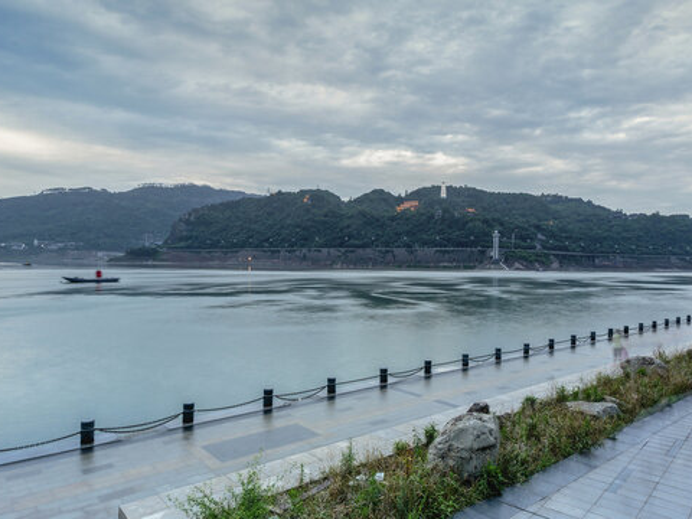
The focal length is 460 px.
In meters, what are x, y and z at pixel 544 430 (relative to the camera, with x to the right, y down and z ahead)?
(3.84, 3.31, 8.80)

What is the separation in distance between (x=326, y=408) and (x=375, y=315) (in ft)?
109

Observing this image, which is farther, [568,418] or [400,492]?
[568,418]

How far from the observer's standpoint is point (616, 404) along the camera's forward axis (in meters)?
10.4

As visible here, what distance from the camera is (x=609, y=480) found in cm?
723

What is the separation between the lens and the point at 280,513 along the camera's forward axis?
6.16 m

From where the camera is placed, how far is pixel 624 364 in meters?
13.7

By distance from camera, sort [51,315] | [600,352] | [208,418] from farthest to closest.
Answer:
[51,315] > [600,352] > [208,418]

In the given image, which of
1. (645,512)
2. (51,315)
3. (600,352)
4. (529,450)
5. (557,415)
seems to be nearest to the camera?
(645,512)

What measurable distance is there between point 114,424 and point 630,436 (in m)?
15.9

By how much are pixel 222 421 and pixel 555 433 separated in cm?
766

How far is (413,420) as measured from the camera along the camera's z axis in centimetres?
1112

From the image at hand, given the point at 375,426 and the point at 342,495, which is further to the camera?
the point at 375,426

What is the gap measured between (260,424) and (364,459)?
386 centimetres

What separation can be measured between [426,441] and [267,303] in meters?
49.2

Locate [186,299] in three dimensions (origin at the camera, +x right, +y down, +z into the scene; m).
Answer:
(-21.05, 5.32, 62.06)

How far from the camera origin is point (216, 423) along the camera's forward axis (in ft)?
37.6

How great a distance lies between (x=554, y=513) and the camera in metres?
6.34

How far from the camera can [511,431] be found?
8.85 meters

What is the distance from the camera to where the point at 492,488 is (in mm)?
7067

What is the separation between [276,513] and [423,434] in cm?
426

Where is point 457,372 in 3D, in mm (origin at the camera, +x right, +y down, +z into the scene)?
(4058, 4118, 16608)

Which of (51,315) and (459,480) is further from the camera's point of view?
(51,315)
